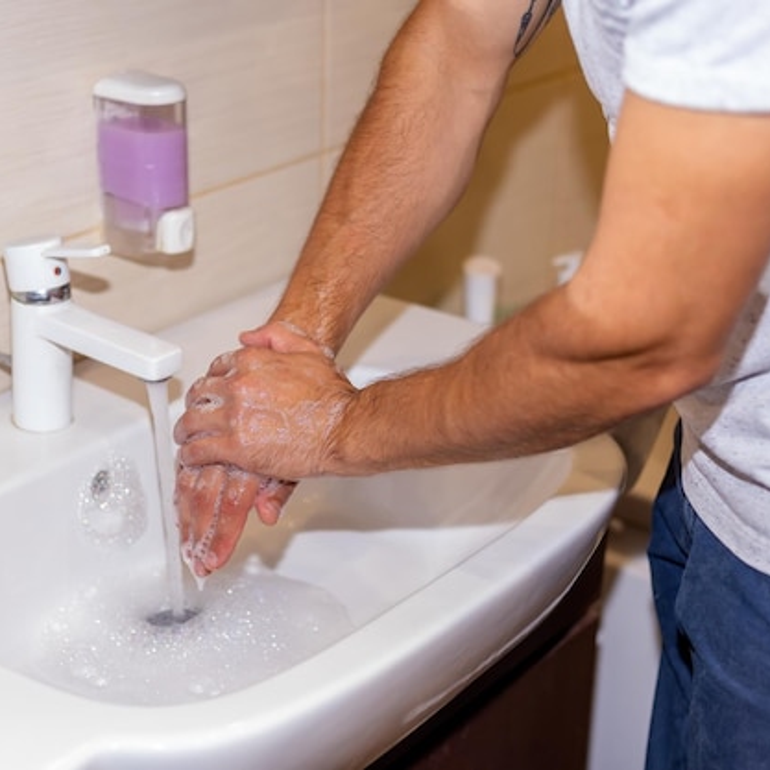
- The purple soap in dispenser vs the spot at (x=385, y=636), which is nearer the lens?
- the spot at (x=385, y=636)
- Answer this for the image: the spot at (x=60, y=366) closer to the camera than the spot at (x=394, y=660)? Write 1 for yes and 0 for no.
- 0
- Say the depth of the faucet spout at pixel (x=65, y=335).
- 1.90m
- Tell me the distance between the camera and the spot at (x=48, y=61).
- 1.94m
